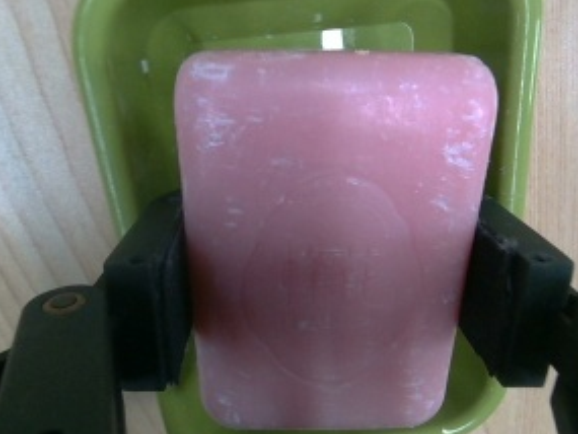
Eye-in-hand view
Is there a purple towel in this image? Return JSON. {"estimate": false}
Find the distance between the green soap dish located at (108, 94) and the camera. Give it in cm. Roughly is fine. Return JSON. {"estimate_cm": 8}
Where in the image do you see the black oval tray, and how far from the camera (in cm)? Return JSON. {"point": null, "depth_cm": null}
